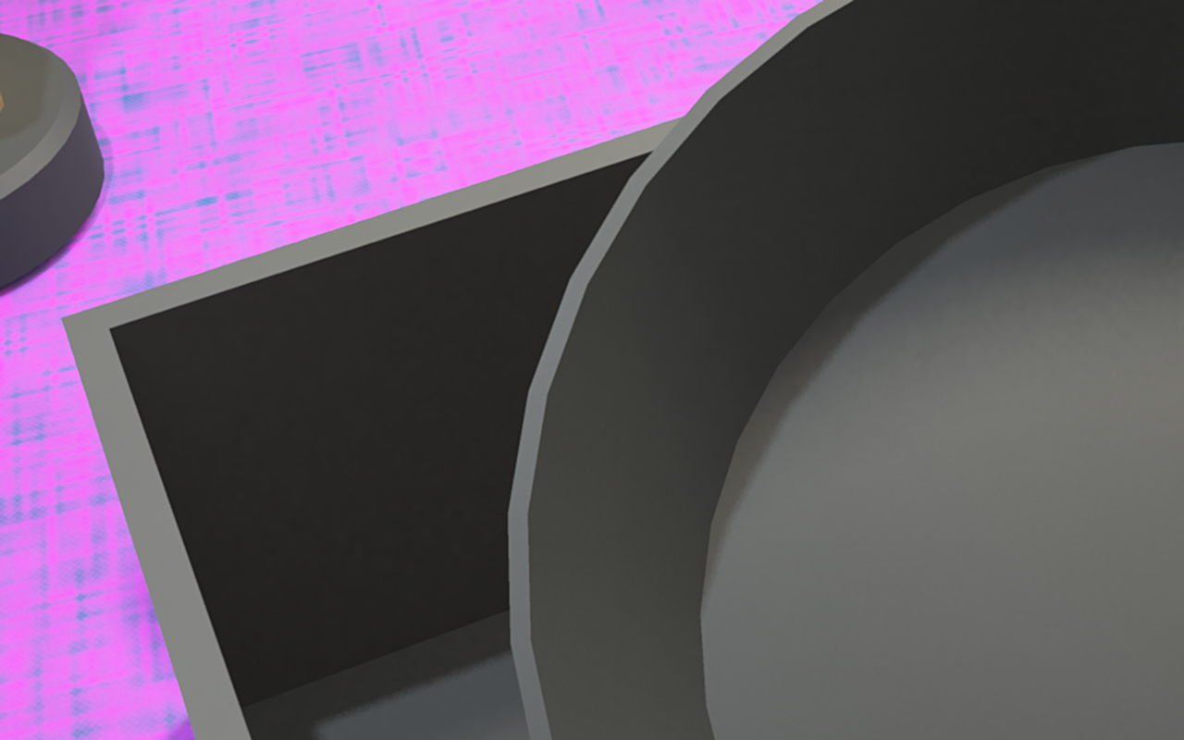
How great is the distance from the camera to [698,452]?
366 millimetres

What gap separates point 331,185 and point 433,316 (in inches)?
8.36

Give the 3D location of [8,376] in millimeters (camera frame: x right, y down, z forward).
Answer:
(-163, 2, 602)

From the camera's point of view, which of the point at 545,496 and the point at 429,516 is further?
the point at 429,516

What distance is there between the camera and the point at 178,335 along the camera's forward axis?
0.428 metres

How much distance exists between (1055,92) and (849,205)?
4.3 centimetres

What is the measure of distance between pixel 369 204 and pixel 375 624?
0.181 meters

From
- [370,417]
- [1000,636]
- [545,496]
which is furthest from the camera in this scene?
[370,417]

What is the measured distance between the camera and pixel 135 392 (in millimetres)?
433

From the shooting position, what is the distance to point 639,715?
33.4cm

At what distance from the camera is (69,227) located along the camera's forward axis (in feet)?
2.094

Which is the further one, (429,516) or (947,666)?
(429,516)

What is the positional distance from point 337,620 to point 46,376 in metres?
0.153

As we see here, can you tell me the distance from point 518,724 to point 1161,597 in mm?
177

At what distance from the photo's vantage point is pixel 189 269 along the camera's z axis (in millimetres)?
629

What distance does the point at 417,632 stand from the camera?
0.505 m

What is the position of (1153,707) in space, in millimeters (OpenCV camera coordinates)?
(90, 54, 346)

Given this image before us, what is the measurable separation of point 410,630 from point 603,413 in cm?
17.2

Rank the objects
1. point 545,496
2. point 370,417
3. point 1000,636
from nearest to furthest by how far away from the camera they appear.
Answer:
1. point 545,496
2. point 1000,636
3. point 370,417

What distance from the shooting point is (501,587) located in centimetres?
50.6

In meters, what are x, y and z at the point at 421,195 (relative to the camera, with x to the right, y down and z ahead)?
(-0.051, -0.052, 0.643)

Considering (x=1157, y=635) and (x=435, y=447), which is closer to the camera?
(x=1157, y=635)

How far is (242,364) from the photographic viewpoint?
0.438m
